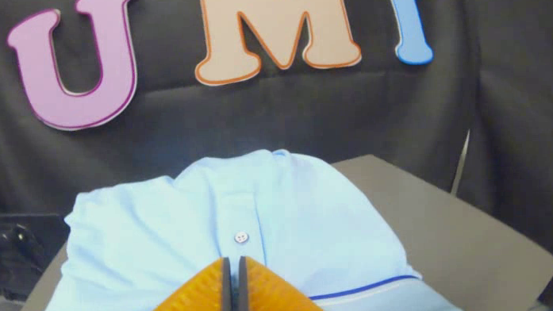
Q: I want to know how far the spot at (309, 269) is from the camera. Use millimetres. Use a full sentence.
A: The z-distance from the camera to the spot at (309, 269) is 134 millimetres.
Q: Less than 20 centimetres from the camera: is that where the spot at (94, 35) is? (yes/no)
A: No.
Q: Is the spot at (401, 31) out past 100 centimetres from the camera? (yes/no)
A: No.
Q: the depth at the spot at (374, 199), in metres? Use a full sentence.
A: Measured from the camera, the spot at (374, 199) is 0.231 metres away.
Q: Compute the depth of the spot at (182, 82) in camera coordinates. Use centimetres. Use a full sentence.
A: The range from the camera to the spot at (182, 82) is 40.6 centimetres.
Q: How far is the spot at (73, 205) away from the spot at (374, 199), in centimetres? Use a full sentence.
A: The actual distance between the spot at (73, 205) and the spot at (374, 199) is close to 58.0 centimetres.
